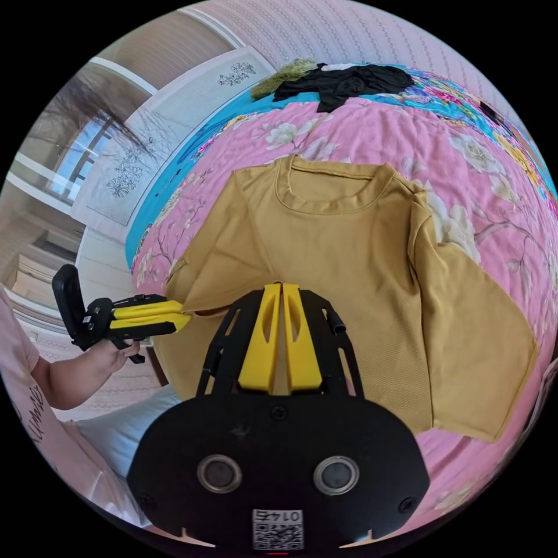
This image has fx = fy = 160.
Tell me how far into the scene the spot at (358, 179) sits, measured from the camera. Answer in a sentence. In camera coordinates, the spot at (358, 179) has a depth of 6.8 inches.
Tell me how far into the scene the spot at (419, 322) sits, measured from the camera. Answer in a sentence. In camera coordinates, the spot at (419, 322) has a depth of 4.3 inches.
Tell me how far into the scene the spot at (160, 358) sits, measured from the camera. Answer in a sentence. In camera coordinates, the spot at (160, 358) has a depth of 11.4 inches.
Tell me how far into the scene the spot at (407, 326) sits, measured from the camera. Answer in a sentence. In camera coordinates, the spot at (407, 326) has a depth of 4.5 inches.
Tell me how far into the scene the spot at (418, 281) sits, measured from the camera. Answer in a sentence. In camera coordinates, the spot at (418, 281) has a depth of 4.5 inches.
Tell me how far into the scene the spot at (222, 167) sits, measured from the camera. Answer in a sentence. In camera coordinates, the spot at (222, 167) has a depth of 12.8 inches.
